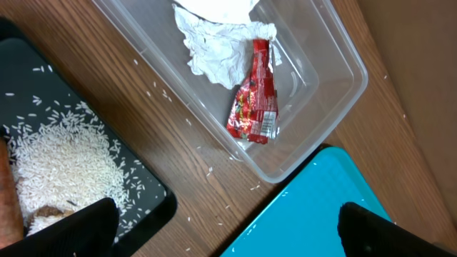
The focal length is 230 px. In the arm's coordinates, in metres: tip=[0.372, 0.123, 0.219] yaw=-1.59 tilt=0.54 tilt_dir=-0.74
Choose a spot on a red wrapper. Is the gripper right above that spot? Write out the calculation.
Red wrapper: at (251, 124)
Going straight down, the gripper lands at: (165, 144)
Error right in the picture ~ 0.109 m
Error up in the picture ~ 0.027 m
Picture right, in the arm's axes = (cos(yaw), sin(yaw)) = (cos(-1.59), sin(-1.59)) = (-0.019, -1.000)
Picture up, in the arm's axes = (-sin(yaw), cos(yaw)) = (1.000, -0.019)
Move = error right * picture right + error up * picture up = 0.109 * (-0.019, -1.000) + 0.027 * (1.000, -0.019) = (0.025, -0.110) m
New position = tip + move = (0.372, 0.123) + (0.025, -0.110) = (0.397, 0.013) m
Length of the move = sqrt(0.025**2 + (-0.110)**2) = 0.113 m
Lined up (within 0.02 m)? 0.113 >= 0.02, so no
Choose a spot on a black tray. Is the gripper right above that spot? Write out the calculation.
Black tray: at (27, 82)
Going straight down, the gripper lands at: (165, 144)
Error right in the picture ~ -0.143 m
Error up in the picture ~ 0.071 m
Picture right, in the arm's axes = (cos(yaw), sin(yaw)) = (cos(-1.59), sin(-1.59)) = (-0.019, -1.000)
Picture up, in the arm's axes = (-sin(yaw), cos(yaw)) = (1.000, -0.019)
Move = error right * picture right + error up * picture up = -0.143 * (-0.019, -1.000) + 0.071 * (1.000, -0.019) = (0.074, 0.142) m
New position = tip + move = (0.372, 0.123) + (0.074, 0.142) = (0.446, 0.265) m
Length of the move = sqrt(0.074**2 + 0.142**2) = 0.160 m
Lined up (within 0.02 m)? 0.160 >= 0.02, so no
